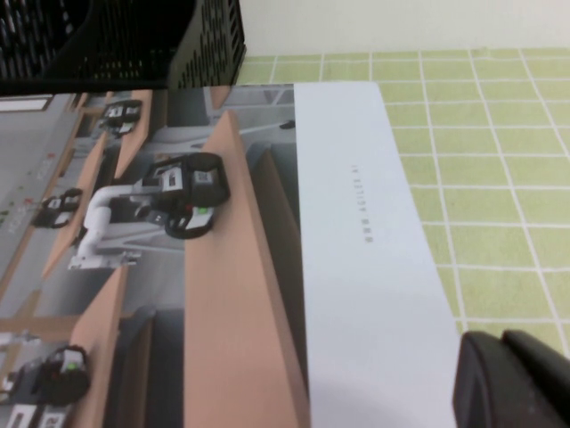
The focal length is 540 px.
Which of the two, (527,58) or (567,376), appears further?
(527,58)

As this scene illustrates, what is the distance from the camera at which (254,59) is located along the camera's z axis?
45.6cm

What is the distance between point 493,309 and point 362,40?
27.5 cm

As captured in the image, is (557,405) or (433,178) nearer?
(557,405)

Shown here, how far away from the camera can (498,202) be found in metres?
0.313

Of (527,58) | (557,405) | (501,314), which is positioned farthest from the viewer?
(527,58)

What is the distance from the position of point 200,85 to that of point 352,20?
17.5cm

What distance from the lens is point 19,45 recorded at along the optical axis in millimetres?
370

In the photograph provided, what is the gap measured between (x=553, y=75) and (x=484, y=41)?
0.211 feet

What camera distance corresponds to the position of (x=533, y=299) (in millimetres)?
263

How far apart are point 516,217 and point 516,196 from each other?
0.018m

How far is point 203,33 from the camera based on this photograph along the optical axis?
1.119ft

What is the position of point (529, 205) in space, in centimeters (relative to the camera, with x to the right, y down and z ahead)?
(14.4, -0.8, 31.0)

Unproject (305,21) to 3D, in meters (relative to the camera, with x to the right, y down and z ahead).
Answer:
(0.022, -0.164, 0.447)

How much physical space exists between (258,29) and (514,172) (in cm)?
24.1

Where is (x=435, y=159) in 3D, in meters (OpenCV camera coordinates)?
(0.101, -0.039, 0.345)

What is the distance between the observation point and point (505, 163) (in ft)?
1.108

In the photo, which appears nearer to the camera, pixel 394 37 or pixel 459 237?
pixel 459 237

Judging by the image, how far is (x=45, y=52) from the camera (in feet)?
1.312

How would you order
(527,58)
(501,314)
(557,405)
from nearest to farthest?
(557,405) < (501,314) < (527,58)

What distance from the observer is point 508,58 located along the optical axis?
431 mm

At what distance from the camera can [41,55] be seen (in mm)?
395
